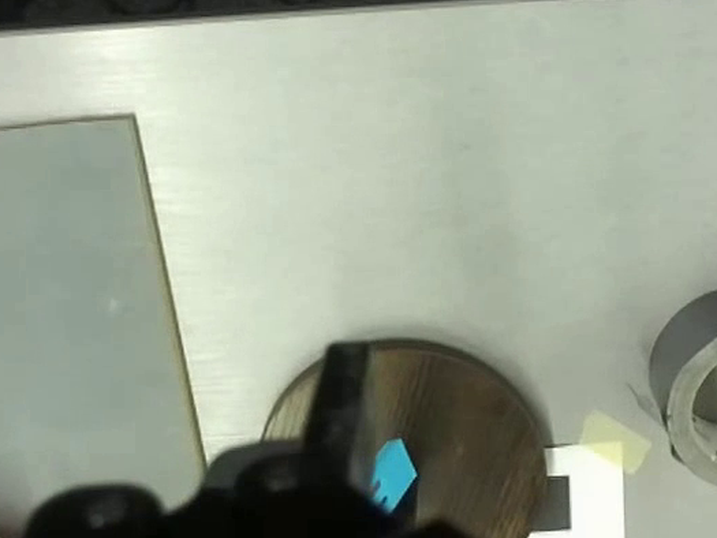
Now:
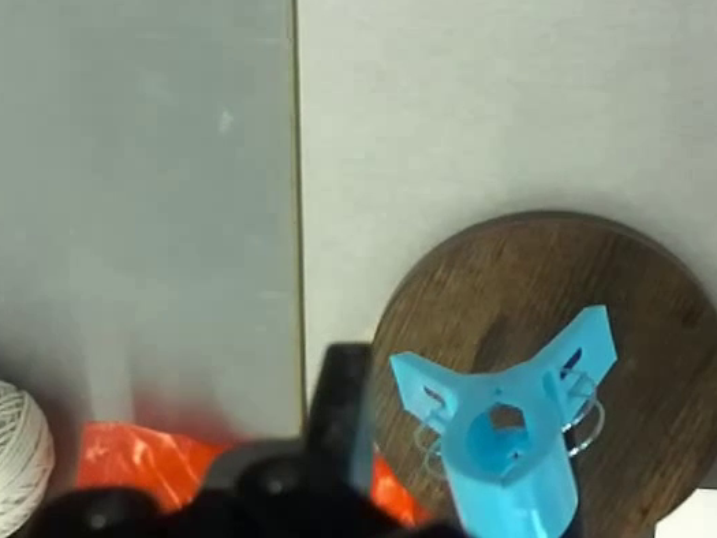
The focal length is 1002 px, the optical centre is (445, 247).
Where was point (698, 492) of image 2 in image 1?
[533, 535]
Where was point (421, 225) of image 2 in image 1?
[281, 363]
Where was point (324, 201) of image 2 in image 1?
[202, 354]
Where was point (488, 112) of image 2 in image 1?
[318, 274]
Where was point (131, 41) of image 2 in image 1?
[30, 255]
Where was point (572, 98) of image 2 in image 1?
[381, 256]
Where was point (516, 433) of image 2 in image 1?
out of view
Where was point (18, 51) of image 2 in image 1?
out of view
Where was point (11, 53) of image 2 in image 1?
out of view
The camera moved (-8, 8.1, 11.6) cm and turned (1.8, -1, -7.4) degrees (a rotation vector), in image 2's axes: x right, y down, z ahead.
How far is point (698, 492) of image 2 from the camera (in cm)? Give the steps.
Match in image 1: (533, 535)
Lens distortion: small
Corrected for the turn = (533, 535) rotated by (-1.8, 1, 7.4) degrees = (511, 580)
Parallax in x = 511 − 698 = -187 px
Pixels from centre = 511 − 445 = 66 px
Depth = (focal length × move right − pixels from centre × move ahead) ÷ parallax = (1002 × (-8) − 66 × 11.6) ÷ (-187) = (-8016 − 765.6) ÷ (-187) = -8781.6 ÷ (-187) = 47.0 cm
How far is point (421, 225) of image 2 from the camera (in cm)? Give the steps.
Match in image 1: (281, 363)
Lens distortion: small
Corrected for the turn = (281, 363) rotated by (-1.8, 1, 7.4) degrees = (283, 374)
Parallax in y = 374 − 225 = 149 px
Pixels from centre = 374 − 247 = 127 px
Depth = (focal length × move down − pixels from centre × move ahead) ÷ parallax = (1002 × 8.1 − 127 × 11.6) ÷ 149 = (8116.2 − 1473.2) ÷ 149 = 6643 ÷ 149 = 44.6 cm
